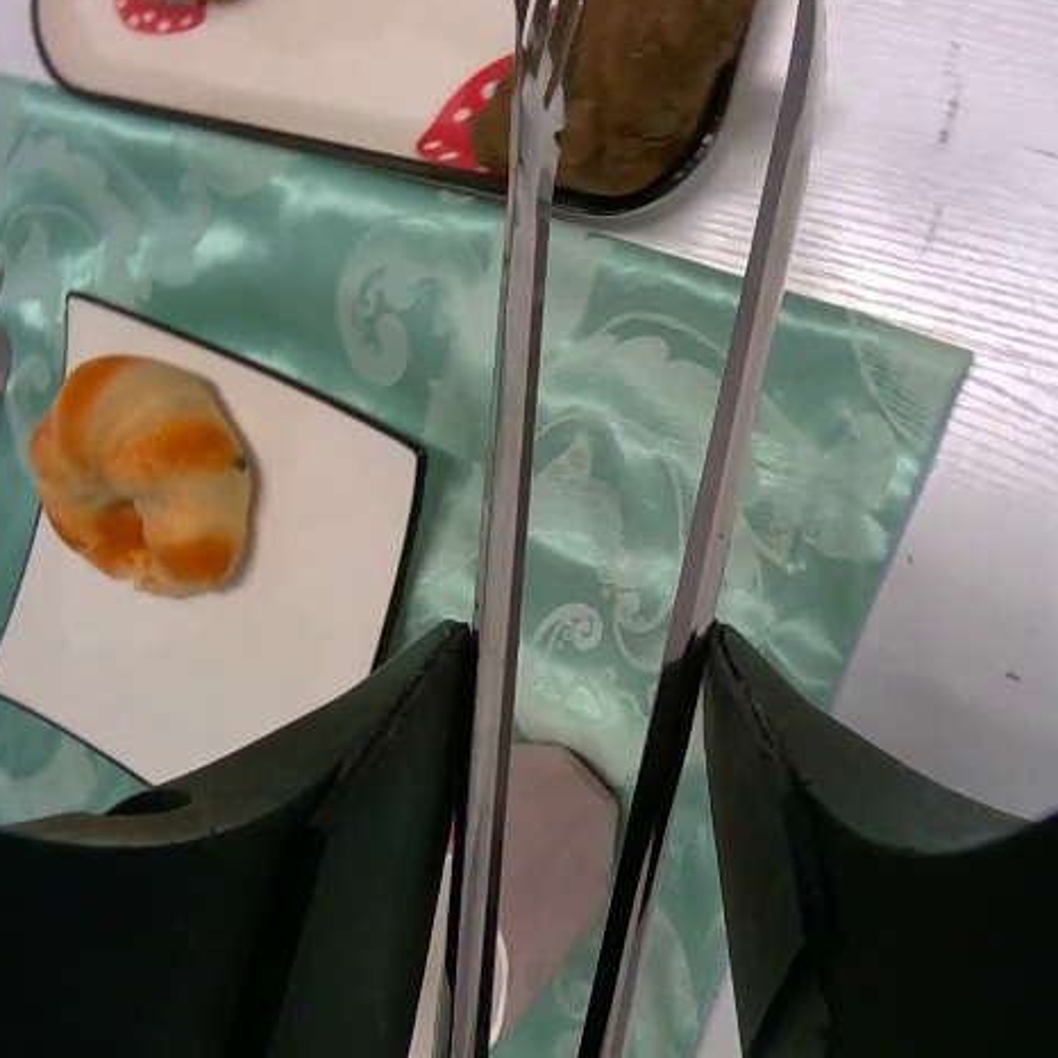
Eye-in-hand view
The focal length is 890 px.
Operator: Does the bread at 137,457 measure over 6 centimeters across?
Robot: Yes
Operator: To bring the bread at 137,457 over to the white plate at 166,684, does the robot need to move it down or up in the image?
Robot: Down
